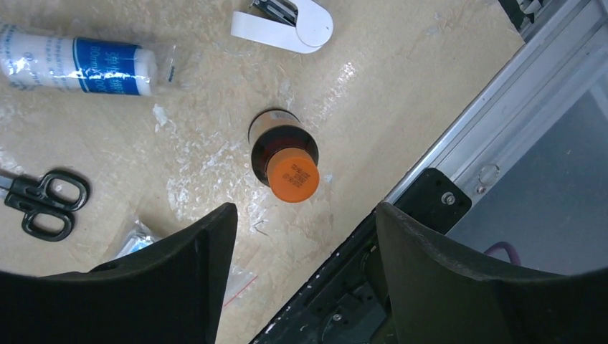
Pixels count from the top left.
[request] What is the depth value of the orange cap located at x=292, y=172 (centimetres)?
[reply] Approx. 17.3 cm.
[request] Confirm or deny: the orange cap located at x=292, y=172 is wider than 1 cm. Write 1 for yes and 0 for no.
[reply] 1
